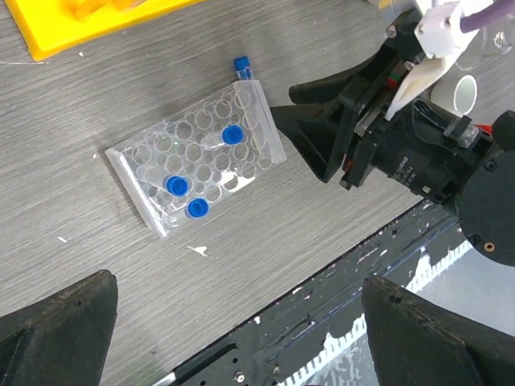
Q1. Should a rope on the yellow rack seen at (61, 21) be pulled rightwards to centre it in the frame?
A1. Yes.

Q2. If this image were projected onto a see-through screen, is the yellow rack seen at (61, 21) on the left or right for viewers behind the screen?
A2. Right.

